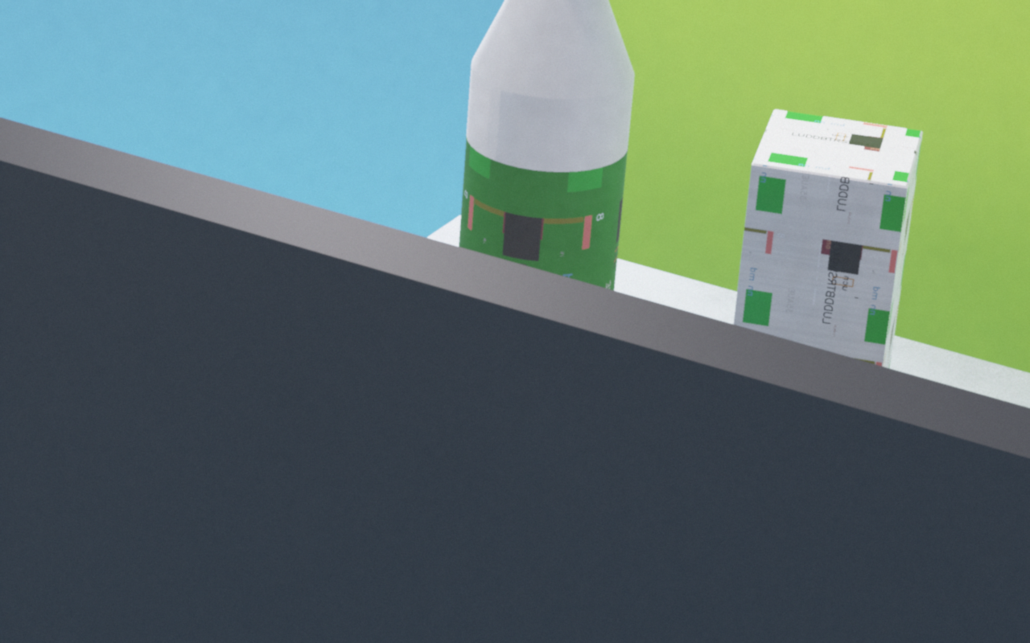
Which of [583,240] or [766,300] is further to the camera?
[583,240]

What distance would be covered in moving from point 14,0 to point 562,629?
3201mm

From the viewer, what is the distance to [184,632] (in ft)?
2.200

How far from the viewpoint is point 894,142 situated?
128.7cm

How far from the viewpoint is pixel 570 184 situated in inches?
54.19

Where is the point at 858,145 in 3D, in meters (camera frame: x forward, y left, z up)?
(1.282, -0.147, 0.076)

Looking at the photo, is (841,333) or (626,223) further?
(626,223)

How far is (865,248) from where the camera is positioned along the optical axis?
4.130ft

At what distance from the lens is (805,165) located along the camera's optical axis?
1.256 metres

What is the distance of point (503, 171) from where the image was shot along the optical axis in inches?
54.26

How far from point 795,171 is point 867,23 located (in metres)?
0.460

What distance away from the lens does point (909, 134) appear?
1.297 m

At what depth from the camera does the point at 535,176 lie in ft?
4.506

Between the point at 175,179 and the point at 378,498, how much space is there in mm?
82

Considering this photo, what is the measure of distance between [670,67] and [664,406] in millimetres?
1185

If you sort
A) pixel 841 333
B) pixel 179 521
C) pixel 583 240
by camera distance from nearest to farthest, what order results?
pixel 179 521, pixel 841 333, pixel 583 240

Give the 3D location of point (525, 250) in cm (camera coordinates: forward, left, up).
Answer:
(139.0, -0.5, 3.3)

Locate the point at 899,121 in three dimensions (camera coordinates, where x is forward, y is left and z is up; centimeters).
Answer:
(170.4, -21.9, 11.4)

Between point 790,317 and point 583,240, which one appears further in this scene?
point 583,240

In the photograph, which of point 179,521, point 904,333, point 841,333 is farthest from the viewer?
point 904,333

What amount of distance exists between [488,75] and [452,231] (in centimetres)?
31.1

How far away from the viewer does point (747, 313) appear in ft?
4.209

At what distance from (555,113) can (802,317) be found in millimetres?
162
